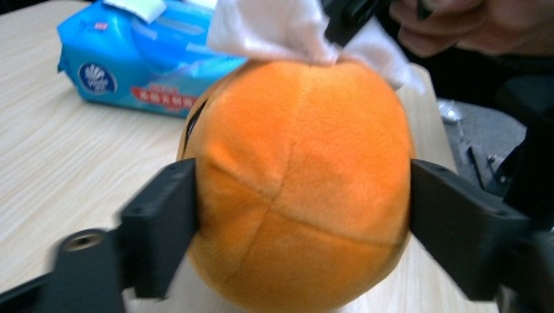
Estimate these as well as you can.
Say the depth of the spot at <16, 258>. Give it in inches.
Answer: 6.2 in
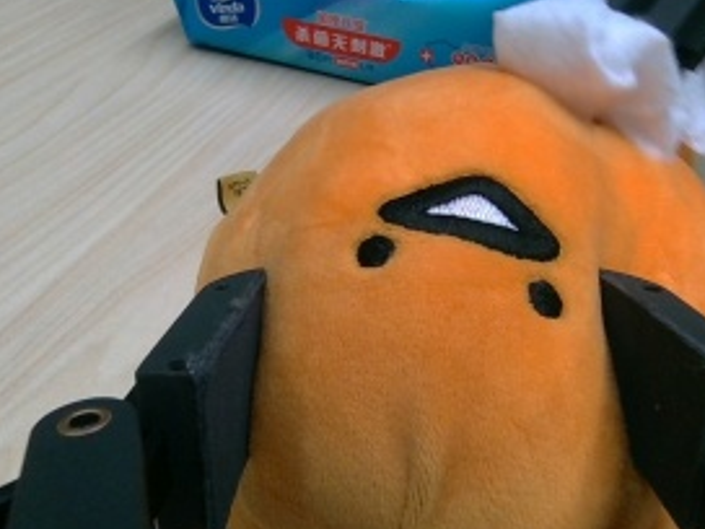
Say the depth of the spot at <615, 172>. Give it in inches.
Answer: 3.8 in
